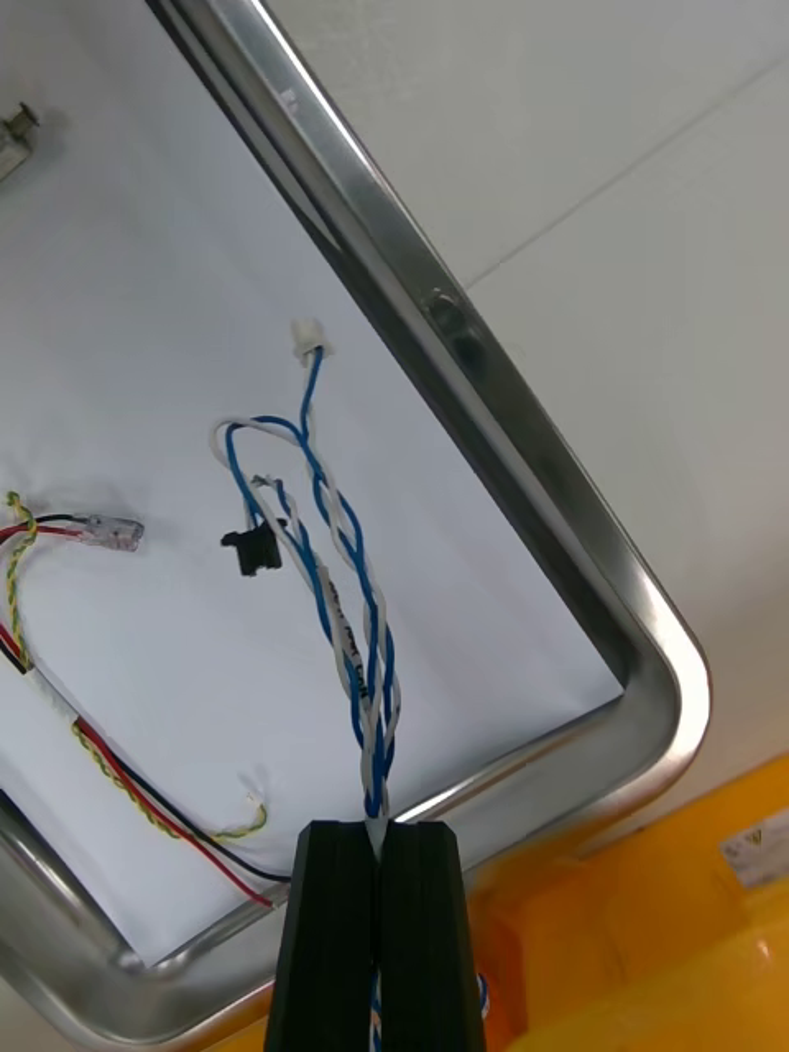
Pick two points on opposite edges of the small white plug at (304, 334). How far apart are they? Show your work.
True size ≈ 1.1 cm
Endpoints: (297, 319), (313, 351)
Size in the image = sqrt((313 - 297)^2 + (351 - 319)^2) = 36 px
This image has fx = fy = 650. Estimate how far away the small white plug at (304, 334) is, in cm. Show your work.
Depth = focal length * true size / size in the image = 650 * 1.1 / 36 = 19.9 cm
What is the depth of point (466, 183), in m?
0.190
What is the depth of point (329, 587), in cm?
21.5
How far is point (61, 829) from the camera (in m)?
0.243
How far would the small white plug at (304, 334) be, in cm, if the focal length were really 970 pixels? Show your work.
Depth = focal length * true size / size in the image = 970 * 1.1 / 36 = 29.6 cm
